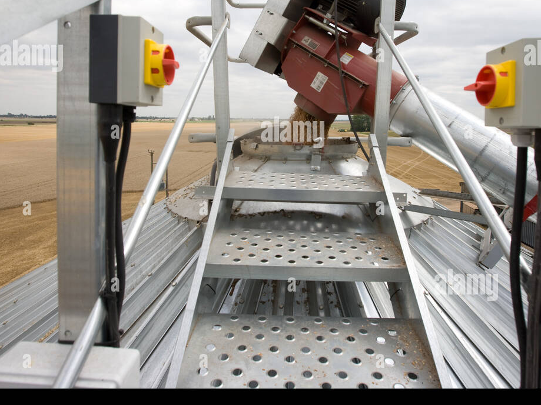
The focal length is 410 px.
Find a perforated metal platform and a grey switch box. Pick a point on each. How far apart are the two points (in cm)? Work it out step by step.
Perforated metal platform: at (306, 353), depth ≈ 96.4 cm
Grey switch box: at (120, 61), depth ≈ 70.9 cm
Offset in the image plane ≈ 70.7 cm
Depth offset = 96.4 - 70.9 = 25.5 cm
Straight-line distance = √(offset in the image plane² + depth offset²) = √(70.7² + 25.5²) = 75.2 cm
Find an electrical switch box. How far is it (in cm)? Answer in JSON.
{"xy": [529, 84], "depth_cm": 69.6}
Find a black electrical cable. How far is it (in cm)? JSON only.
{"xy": [540, 248], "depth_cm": 74.0}
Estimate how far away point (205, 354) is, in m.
0.944
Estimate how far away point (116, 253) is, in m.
0.764
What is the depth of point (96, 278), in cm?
75.1
